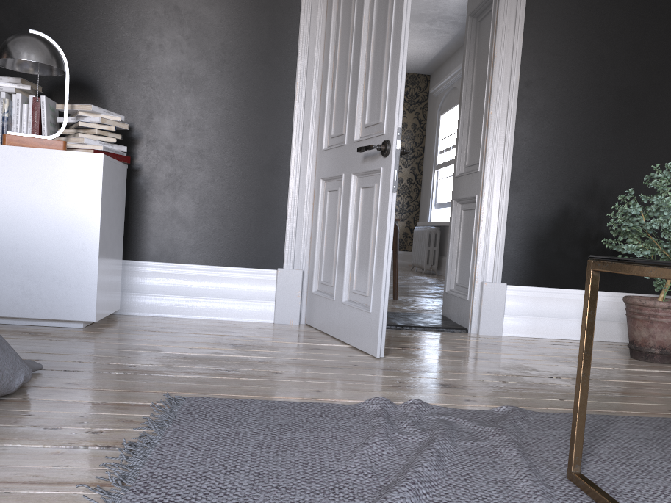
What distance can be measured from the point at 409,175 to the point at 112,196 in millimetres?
10231

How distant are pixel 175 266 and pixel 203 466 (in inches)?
101

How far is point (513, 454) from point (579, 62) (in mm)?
3197

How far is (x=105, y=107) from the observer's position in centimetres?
388

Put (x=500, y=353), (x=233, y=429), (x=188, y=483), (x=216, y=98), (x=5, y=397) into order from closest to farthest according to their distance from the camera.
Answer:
1. (x=188, y=483)
2. (x=233, y=429)
3. (x=5, y=397)
4. (x=500, y=353)
5. (x=216, y=98)

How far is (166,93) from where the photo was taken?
154 inches

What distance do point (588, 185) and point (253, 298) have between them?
2265 mm

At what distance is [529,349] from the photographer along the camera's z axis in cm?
368

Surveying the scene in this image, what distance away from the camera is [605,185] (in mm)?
4222

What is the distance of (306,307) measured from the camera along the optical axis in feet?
13.2

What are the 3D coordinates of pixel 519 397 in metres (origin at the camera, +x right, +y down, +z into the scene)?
(0.71, 0.56, 2.46)

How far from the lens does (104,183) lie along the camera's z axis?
3307 millimetres

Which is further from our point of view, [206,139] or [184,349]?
[206,139]

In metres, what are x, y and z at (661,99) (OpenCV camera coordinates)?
(2.11, -0.99, 4.24)

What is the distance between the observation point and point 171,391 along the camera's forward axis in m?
2.20

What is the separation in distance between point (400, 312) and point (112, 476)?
11.7ft

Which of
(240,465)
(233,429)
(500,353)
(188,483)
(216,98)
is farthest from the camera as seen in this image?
(216,98)

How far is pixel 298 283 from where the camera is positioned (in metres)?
3.98

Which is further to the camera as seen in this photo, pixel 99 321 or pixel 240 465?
pixel 99 321

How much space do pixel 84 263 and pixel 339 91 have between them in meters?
1.69

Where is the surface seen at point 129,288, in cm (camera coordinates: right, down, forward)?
(-123, 22, 391)

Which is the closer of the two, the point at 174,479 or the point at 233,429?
the point at 174,479

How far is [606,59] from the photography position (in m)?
4.19
